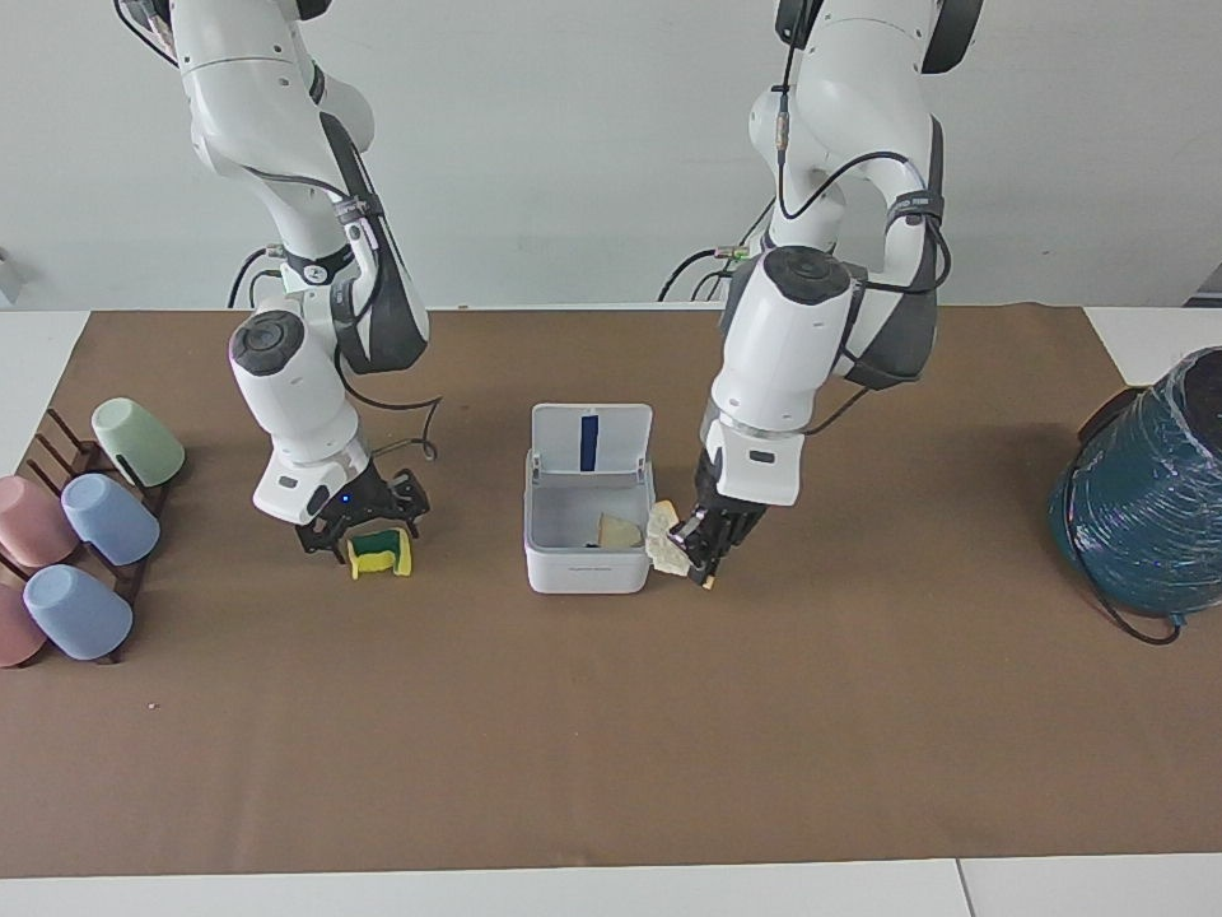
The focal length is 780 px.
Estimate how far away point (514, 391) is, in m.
1.147
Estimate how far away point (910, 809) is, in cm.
81.8
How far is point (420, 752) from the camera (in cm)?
84.4
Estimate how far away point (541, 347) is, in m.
1.201
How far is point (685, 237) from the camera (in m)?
1.939
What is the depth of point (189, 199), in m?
1.768
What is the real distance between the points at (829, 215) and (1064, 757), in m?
0.812
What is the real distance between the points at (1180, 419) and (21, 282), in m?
2.309
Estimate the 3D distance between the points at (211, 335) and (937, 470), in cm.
108.2
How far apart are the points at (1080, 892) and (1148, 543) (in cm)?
37.9
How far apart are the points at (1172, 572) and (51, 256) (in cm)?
225.2
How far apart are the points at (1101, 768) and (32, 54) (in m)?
2.058
